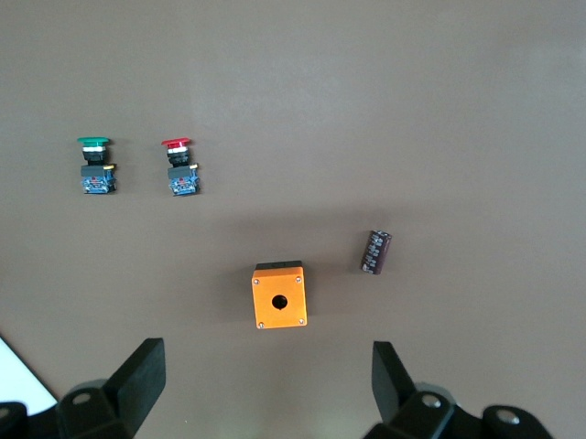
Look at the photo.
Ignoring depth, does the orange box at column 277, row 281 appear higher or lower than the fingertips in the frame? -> higher
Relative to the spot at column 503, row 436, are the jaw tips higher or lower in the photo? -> higher
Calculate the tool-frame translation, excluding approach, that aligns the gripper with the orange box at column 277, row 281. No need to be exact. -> 1 cm to the left; 6 cm down
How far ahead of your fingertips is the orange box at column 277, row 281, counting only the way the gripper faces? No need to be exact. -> 32 cm
